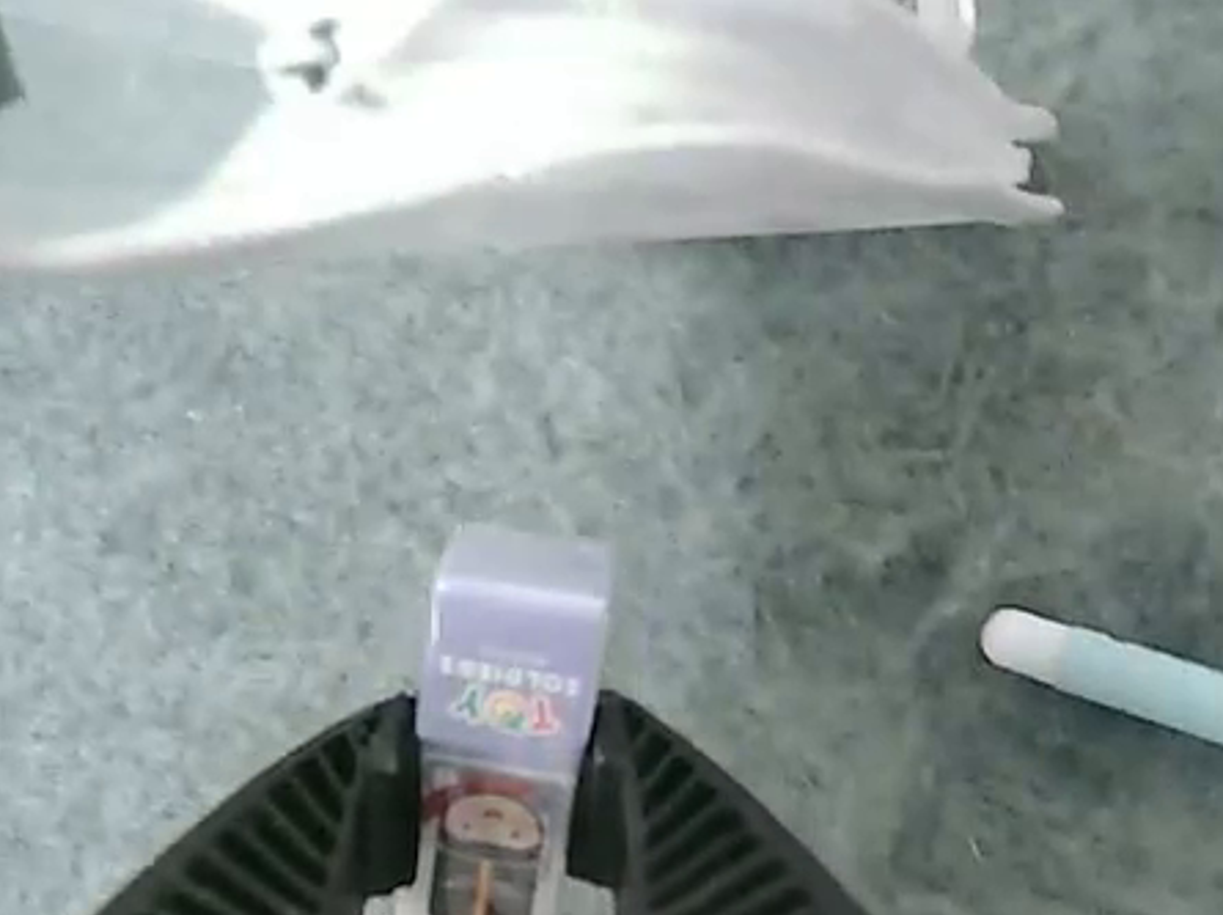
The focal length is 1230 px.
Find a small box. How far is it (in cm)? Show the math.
Position in the image: (515, 622)
Edge pixels: (425, 810), (566, 831)
Size in the image = sqrt((566 - 425)**2 + (831 - 810)**2) = 143 px
True size ~ 1.5 cm
Depth = focal length * true size / size in the image = 1230 * 1.5 / 143 = 12.9 cm
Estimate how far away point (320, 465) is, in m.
0.330
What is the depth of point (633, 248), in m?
0.305
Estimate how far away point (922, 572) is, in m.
0.250
